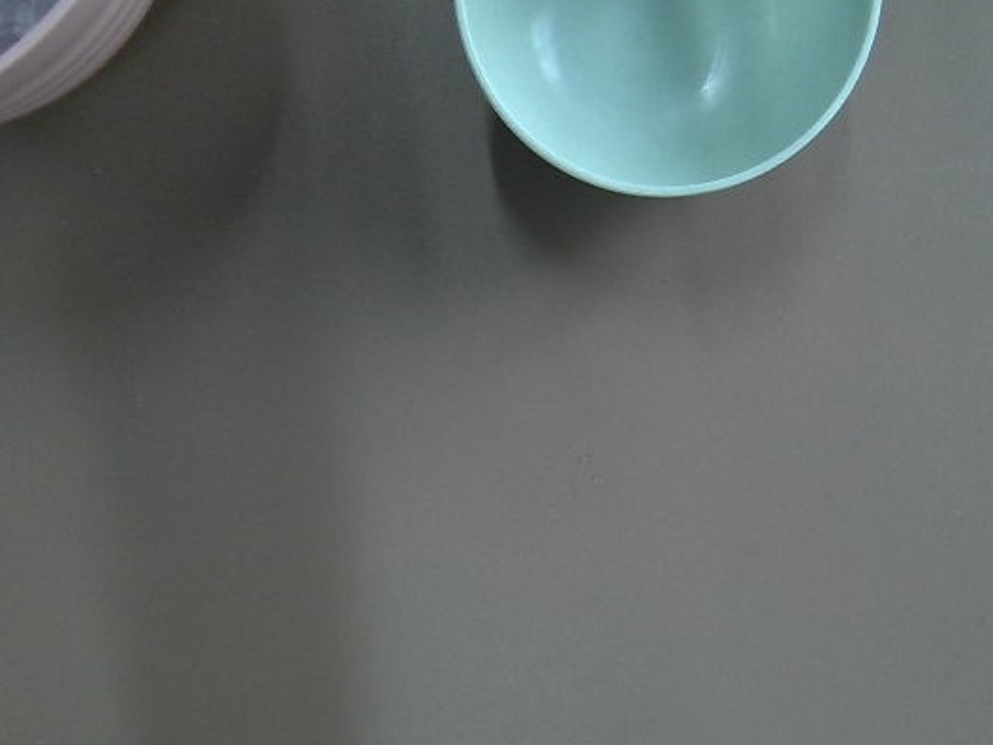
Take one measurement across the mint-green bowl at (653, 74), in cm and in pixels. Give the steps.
Real span ≈ 12.1 cm
Edges: (476, 76), (858, 76)
Span in the image = 858 − 476 = 382 px
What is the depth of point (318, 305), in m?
0.336
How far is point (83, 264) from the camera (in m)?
0.333
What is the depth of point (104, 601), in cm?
34.2
